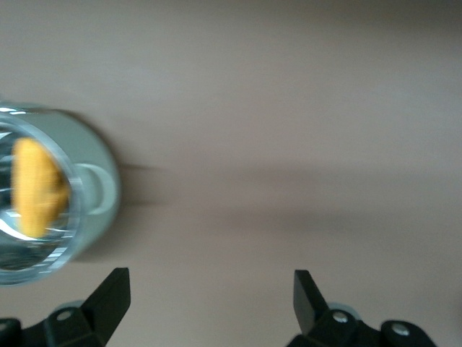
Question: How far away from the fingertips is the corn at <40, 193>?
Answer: Looks like 15.2 inches.

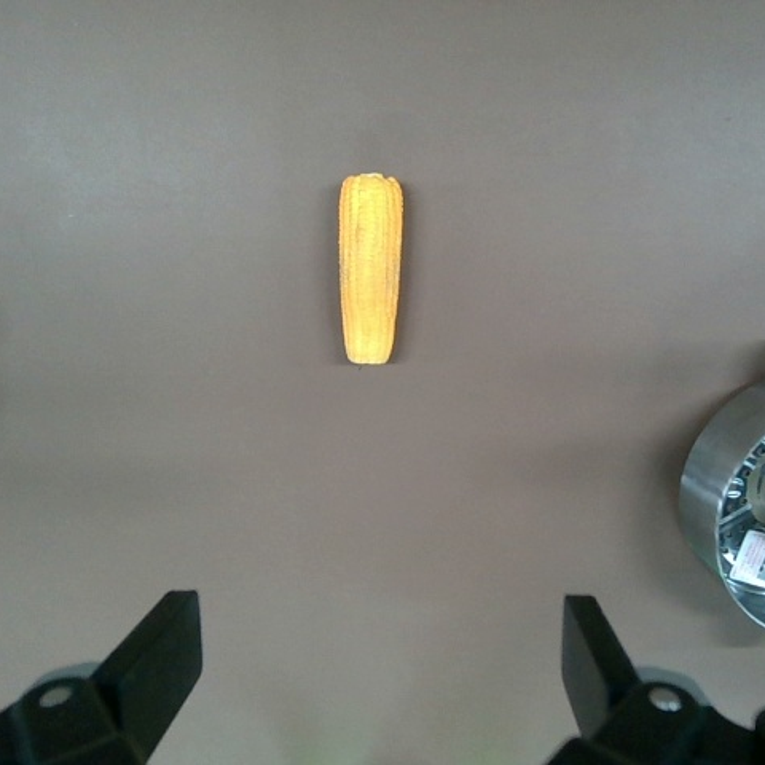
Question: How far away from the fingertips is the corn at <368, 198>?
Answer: Looks like 14.9 inches.

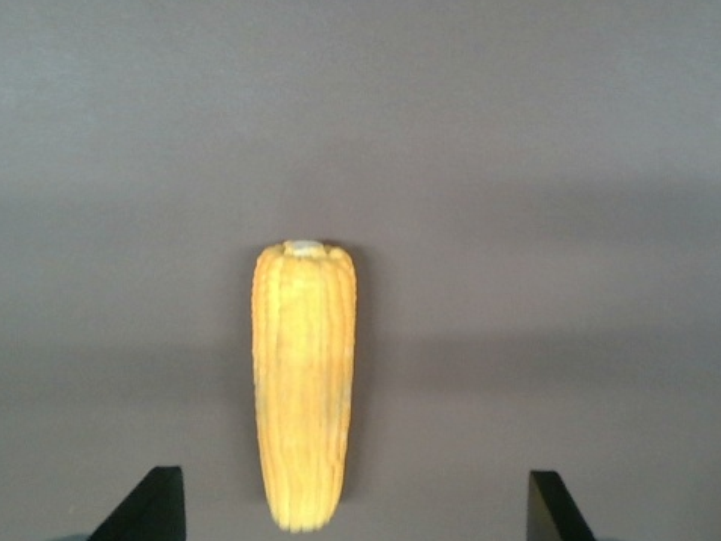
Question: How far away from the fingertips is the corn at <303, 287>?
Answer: Looks like 4.9 inches.

